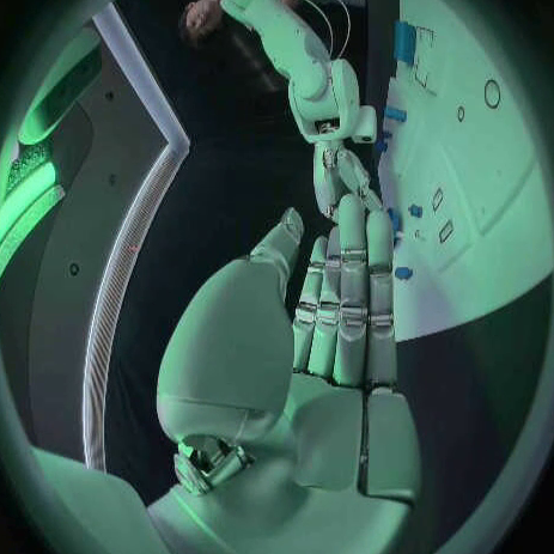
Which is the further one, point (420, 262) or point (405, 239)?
point (405, 239)

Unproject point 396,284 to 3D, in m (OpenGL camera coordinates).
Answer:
(0.214, -0.010, -0.249)

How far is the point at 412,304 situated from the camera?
0.634ft

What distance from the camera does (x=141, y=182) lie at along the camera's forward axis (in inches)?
42.75

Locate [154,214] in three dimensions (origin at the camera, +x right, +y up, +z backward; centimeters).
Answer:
(-109.5, 45.0, -119.9)

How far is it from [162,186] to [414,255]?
179.7 centimetres

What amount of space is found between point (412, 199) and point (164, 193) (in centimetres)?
175.7

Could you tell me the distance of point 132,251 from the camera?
1.033 metres

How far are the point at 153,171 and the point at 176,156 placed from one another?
311 mm

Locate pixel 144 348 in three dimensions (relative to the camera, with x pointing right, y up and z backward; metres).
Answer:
(-0.840, -0.363, -0.801)

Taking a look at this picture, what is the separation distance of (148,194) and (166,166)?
1.022 feet

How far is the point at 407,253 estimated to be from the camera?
8.55 inches

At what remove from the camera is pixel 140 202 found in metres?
1.080

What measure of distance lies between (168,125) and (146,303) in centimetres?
145.3

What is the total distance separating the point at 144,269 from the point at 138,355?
20.23 inches

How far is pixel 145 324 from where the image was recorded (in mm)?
851

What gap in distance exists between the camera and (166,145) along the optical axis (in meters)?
1.247

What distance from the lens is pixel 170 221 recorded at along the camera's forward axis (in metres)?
1.088

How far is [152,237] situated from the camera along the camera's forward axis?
3.605 ft
